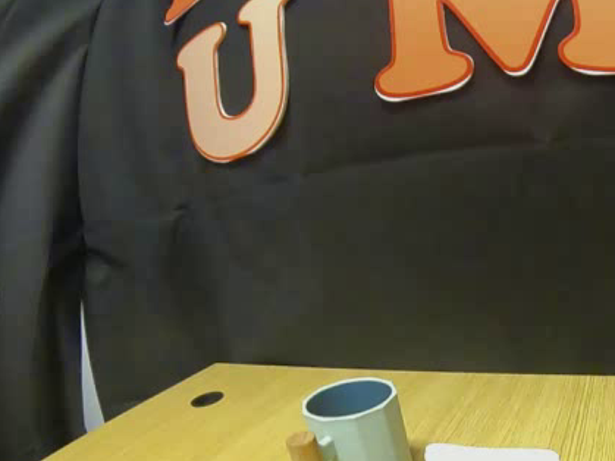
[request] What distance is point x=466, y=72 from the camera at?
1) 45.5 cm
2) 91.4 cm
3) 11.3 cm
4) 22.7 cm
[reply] 1) 45.5 cm
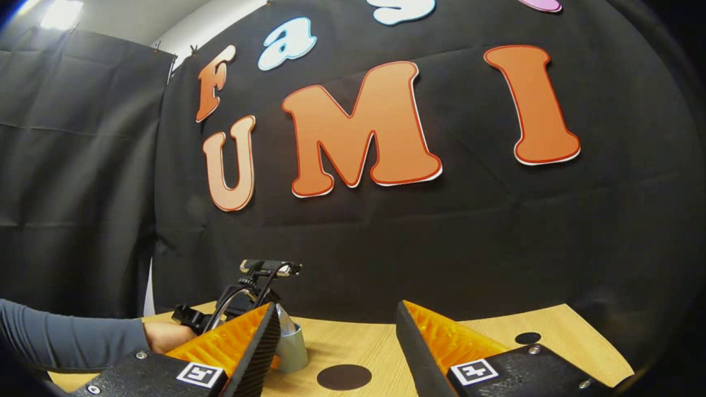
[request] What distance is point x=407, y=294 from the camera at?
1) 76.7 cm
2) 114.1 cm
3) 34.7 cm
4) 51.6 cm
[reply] 4) 51.6 cm
